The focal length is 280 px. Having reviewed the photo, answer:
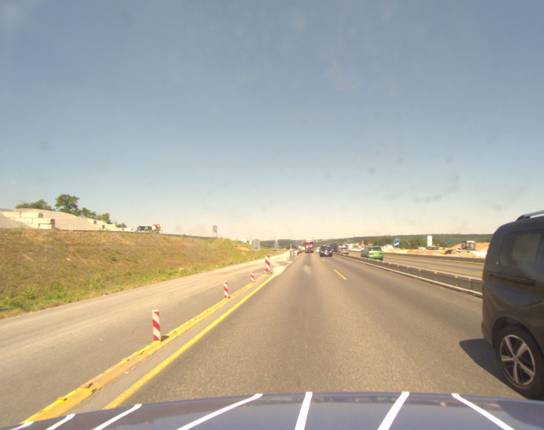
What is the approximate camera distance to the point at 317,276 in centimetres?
1561

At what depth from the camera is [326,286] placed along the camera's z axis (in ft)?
37.3

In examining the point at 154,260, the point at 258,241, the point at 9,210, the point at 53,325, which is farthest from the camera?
the point at 258,241

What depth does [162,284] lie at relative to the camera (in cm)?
1612

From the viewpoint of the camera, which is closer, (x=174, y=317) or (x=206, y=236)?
(x=174, y=317)

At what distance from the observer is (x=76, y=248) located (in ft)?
62.6

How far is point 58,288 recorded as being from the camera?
532 inches

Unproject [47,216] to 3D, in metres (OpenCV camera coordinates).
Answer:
(-25.55, 0.54, 37.03)

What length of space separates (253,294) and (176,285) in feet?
19.2

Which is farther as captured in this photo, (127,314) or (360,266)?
(360,266)

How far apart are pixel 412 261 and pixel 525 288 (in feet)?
82.6

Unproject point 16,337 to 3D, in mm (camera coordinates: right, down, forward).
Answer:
(-5326, 2626, 6529)

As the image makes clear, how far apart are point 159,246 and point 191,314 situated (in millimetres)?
22618

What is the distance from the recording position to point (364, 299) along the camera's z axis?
8274 millimetres

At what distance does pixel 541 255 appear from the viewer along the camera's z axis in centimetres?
232

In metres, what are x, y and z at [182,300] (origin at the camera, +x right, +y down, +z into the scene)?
(-2.97, 2.95, 9.93)

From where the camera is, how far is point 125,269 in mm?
19516

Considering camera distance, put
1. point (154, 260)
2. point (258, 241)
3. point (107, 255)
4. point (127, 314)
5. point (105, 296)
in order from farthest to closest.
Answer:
point (258, 241), point (154, 260), point (107, 255), point (105, 296), point (127, 314)

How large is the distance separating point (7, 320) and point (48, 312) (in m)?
1.30

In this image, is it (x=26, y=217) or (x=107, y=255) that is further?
(x=26, y=217)

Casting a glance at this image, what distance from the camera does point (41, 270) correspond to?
47.6 ft

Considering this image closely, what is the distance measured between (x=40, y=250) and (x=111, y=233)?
329 inches

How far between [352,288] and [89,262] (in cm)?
1543
